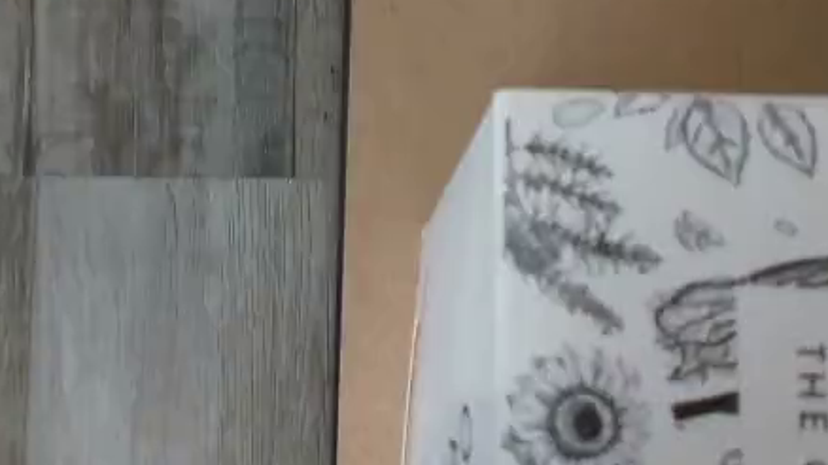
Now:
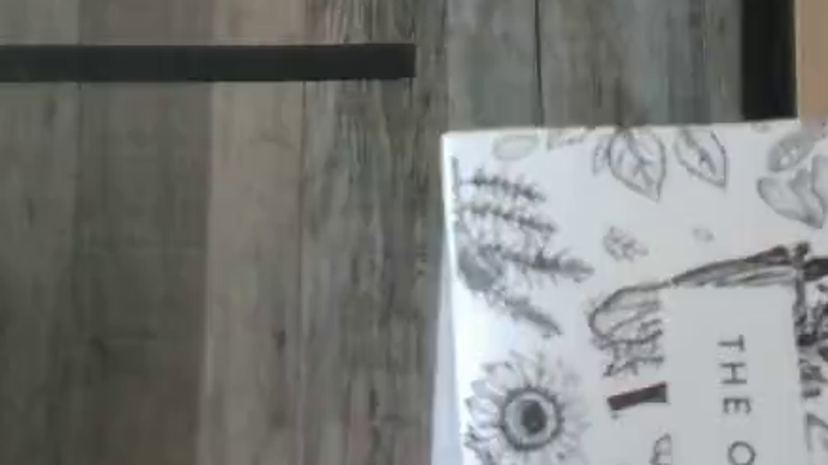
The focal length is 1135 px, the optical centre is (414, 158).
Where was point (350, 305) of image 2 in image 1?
out of view
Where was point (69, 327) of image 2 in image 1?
out of view
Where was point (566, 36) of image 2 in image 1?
out of view
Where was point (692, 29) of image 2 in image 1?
out of view
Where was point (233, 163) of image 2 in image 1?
out of view
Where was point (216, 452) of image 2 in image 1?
out of view
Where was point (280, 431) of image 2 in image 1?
out of view
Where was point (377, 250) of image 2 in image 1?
out of view
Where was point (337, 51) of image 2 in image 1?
out of view
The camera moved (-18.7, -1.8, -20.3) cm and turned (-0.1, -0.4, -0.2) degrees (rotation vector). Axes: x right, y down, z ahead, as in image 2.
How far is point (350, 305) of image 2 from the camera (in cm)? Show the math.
Match in image 1: out of view, so can't triangulate
Depth: about 56.0 cm
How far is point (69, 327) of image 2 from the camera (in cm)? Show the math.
Match in image 1: out of view, so can't triangulate
Depth: about 55.2 cm
